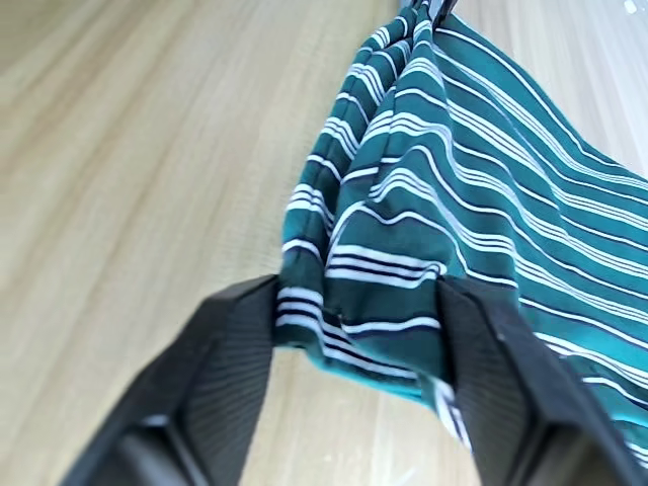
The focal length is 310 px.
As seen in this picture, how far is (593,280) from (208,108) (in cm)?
24.2

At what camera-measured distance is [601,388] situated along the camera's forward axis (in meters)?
0.166

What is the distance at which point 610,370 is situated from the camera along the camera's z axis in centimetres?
17.5

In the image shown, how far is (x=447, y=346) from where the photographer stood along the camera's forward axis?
0.086 m

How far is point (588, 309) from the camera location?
18.3 centimetres

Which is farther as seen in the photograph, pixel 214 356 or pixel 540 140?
pixel 540 140

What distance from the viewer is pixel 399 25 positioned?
19.0 centimetres

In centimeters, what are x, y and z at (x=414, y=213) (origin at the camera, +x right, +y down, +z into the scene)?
(3.2, -1.7, 11.6)

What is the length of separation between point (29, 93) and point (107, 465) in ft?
0.446

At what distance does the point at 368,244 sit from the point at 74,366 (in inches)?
3.85

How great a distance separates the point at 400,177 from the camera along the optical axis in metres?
0.125

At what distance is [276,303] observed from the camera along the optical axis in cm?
8.8

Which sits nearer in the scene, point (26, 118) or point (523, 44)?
point (26, 118)

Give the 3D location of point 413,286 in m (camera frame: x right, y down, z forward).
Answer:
(0.026, 0.008, 0.096)

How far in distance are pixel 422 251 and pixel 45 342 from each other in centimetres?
12.1

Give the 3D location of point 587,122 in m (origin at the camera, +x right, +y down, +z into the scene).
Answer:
(0.251, -0.134, 0.298)

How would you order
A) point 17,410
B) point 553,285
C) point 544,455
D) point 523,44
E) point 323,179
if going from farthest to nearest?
point 523,44, point 553,285, point 323,179, point 17,410, point 544,455

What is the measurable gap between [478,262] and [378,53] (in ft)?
0.415

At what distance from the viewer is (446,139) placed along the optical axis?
154mm

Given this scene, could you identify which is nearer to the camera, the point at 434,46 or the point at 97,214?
the point at 97,214

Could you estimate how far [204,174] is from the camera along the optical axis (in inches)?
5.08

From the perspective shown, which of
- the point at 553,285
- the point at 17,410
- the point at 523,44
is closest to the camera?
the point at 17,410
